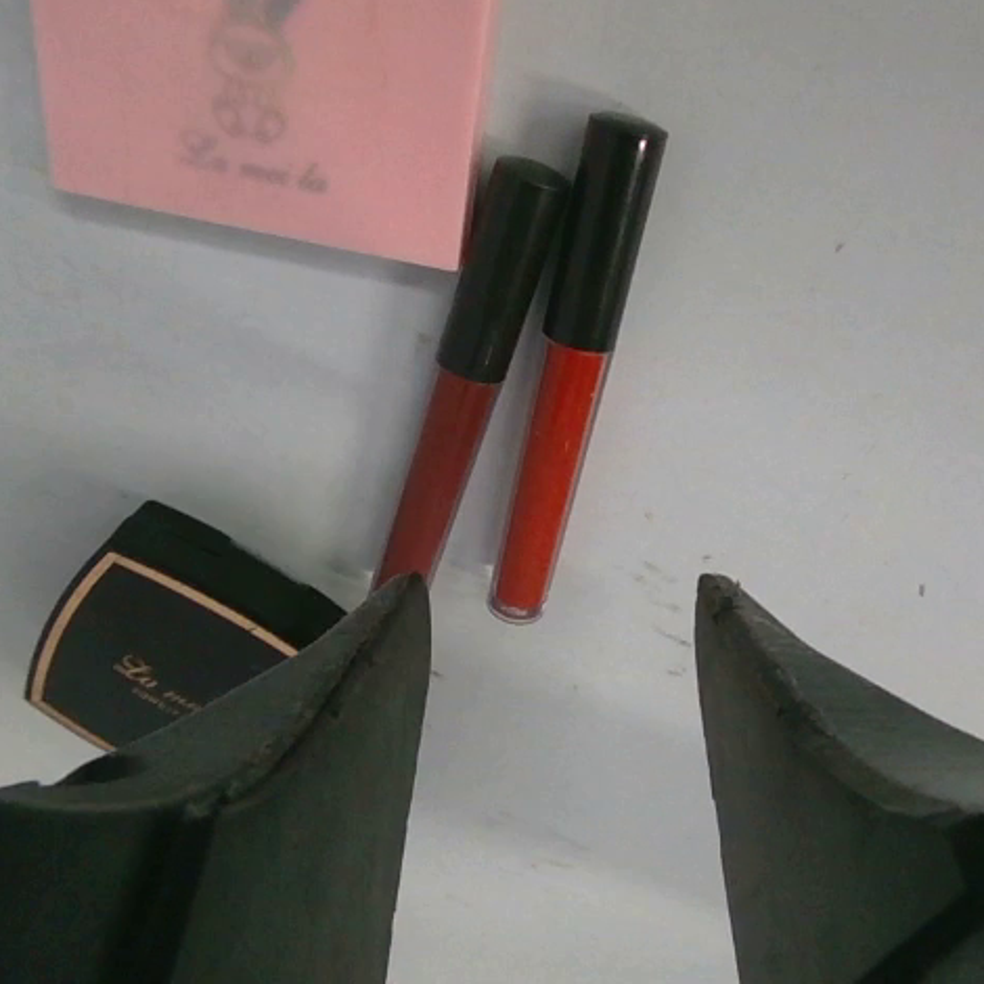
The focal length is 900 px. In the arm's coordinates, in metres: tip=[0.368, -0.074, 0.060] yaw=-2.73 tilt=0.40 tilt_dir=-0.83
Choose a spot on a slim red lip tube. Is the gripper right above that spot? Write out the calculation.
Slim red lip tube: pixel (622, 141)
Where the gripper would land: (586, 482)
Error right in the image ≈ 0.006 m
Error up in the image ≈ 0.067 m
Image right, in the arm's axes = (cos(yaw), sin(yaw)) = (cos(-2.73), sin(-2.73)) = (-0.916, -0.400)
Image up, in the arm's axes = (-sin(yaw), cos(yaw)) = (0.400, -0.916)
Move = error right * image right + error up * image up = 0.006 * (-0.916, -0.400) + 0.067 * (0.400, -0.916) = (0.021, -0.064) m
Goal = tip + move = (0.368, -0.074) + (0.021, -0.064) = (0.389, -0.138) m
Distance to move = sqrt(0.021^2 + (-0.064)^2) = 0.067 m
Lined up (within 0.02 m)? 0.067 >= 0.02, so no
